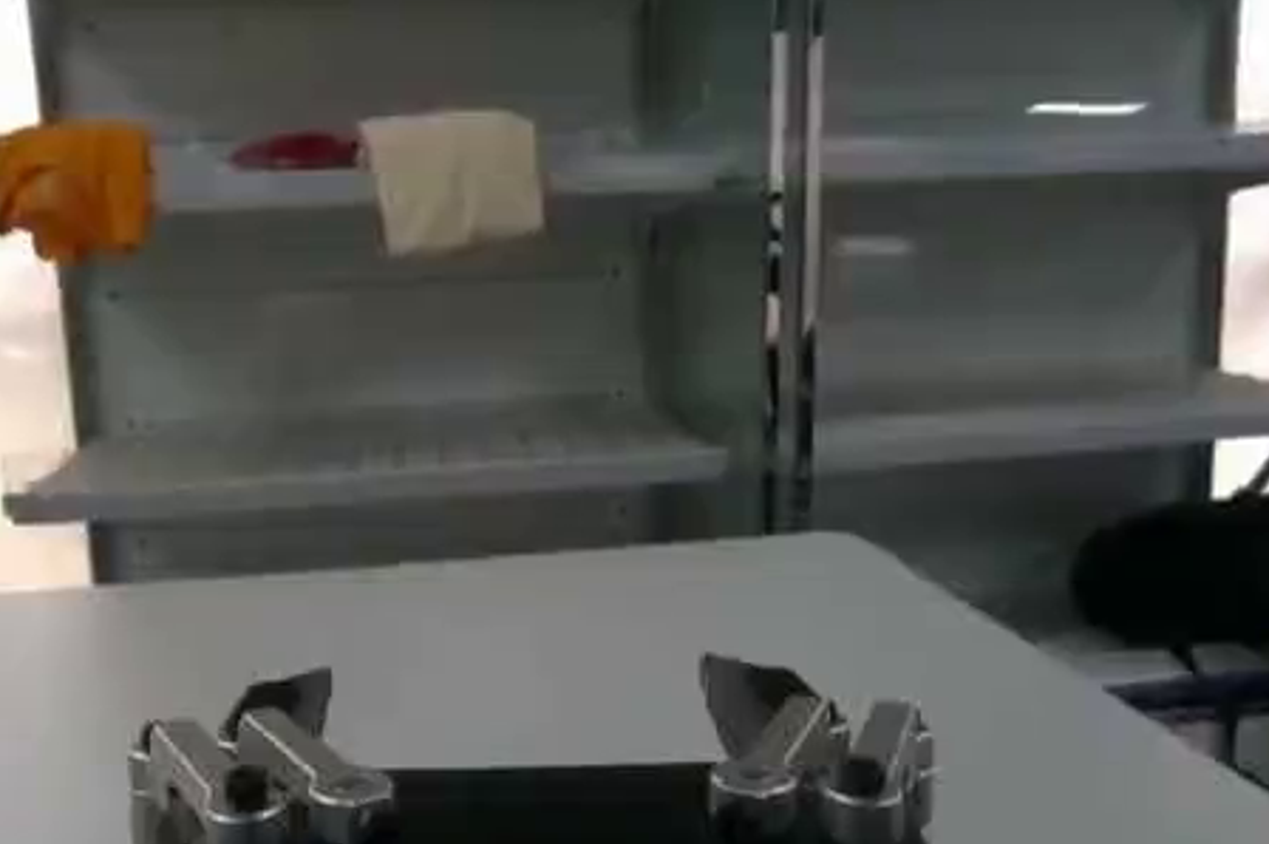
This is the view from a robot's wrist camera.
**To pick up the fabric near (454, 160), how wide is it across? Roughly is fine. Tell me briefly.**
Best guess: 8 inches.

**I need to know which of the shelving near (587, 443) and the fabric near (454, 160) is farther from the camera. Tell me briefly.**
It would be the shelving.

